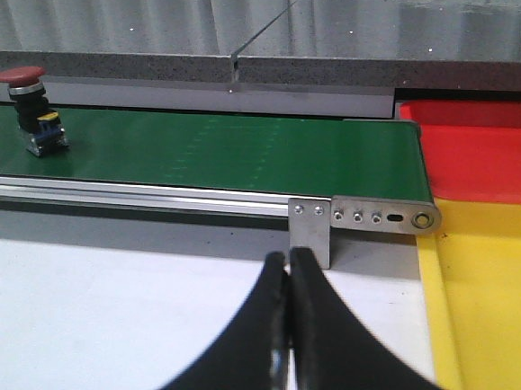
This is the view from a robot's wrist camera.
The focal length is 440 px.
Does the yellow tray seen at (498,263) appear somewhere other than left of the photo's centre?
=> yes
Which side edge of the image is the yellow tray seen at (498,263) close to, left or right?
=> right
